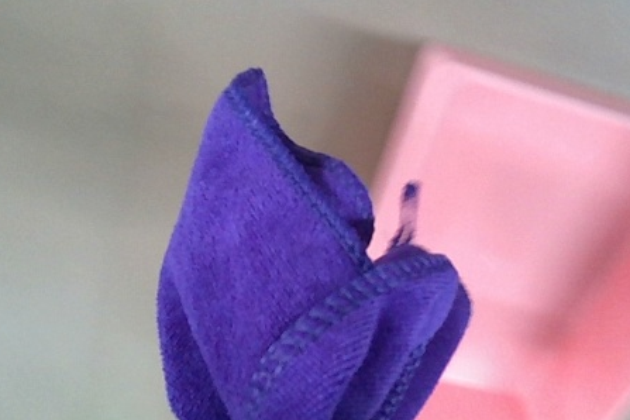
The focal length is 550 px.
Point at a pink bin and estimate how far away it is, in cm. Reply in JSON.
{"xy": [602, 226], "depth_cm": 45.1}
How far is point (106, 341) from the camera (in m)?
0.539
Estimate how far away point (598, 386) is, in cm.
46.3
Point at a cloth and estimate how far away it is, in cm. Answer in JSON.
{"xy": [305, 350], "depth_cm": 11.4}
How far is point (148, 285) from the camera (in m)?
0.499
